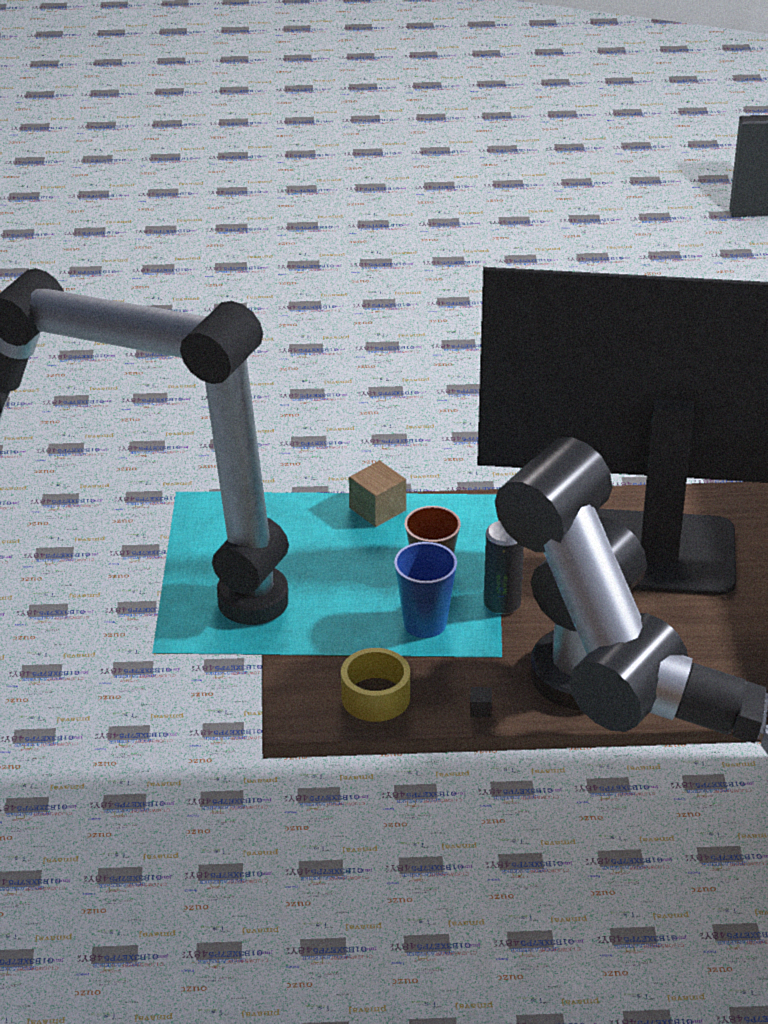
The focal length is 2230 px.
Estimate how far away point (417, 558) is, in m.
3.08
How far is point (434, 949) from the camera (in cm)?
344.2
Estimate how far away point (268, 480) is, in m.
4.34
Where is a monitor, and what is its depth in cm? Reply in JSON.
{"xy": [633, 396], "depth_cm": 305.5}
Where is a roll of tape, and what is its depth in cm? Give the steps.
Pixel: (375, 700)
Edges: (375, 648), (375, 721)
Apparent span = 721 - 648 = 73 px
Actual span: about 10.3 cm
Distance = focal length * actual span / apparent span = 2230 * 10.3 / 73 = 314.6 cm
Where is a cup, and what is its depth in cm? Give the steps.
Pixel: (425, 587)
Edges: (426, 542), (426, 637)
Apparent span = 637 - 542 = 95 px
Actual span: about 13.1 cm
Distance = focal length * actual span / apparent span = 2230 * 13.1 / 95 = 307.5 cm
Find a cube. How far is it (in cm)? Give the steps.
Pixel: (377, 493)
Edges: (364, 468), (391, 518)
Apparent span = sqrt((391 - 364)^2 + (518 - 468)^2) = 57 px
Actual span: about 8.4 cm
Distance = focal length * actual span / apparent span = 2230 * 8.4 / 57 = 328.6 cm
